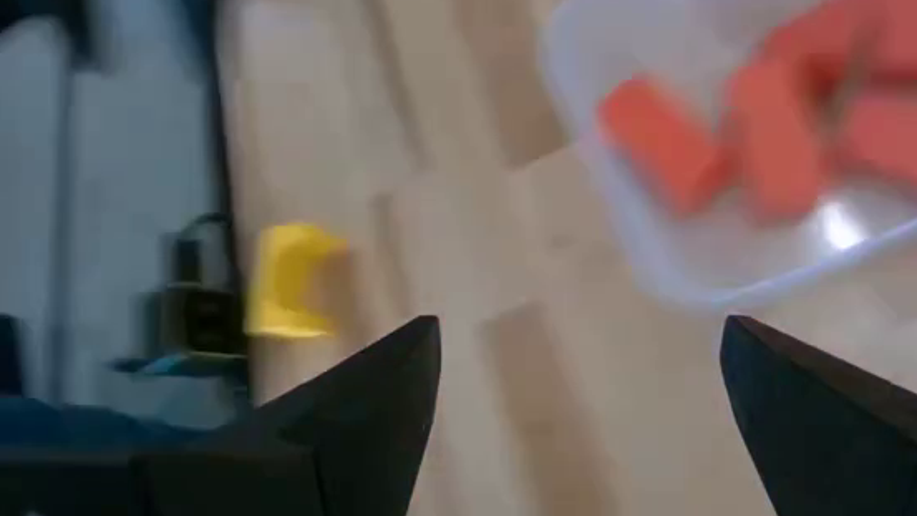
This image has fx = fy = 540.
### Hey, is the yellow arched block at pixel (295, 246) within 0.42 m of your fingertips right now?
yes

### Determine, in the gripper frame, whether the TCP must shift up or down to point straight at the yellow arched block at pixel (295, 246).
down

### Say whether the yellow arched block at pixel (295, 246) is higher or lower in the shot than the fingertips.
higher

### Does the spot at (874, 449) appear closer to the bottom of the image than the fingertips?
yes

